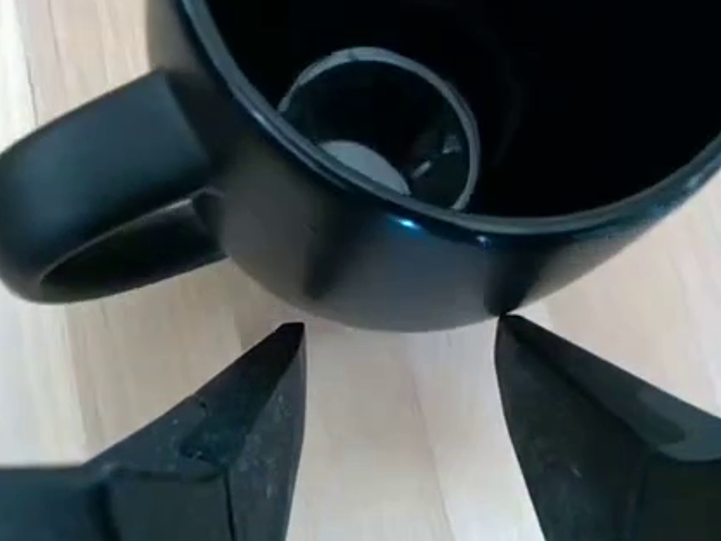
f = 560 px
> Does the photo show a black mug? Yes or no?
yes
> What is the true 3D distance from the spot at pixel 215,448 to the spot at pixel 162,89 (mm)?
50 mm
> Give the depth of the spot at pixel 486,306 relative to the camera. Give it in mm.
91 mm
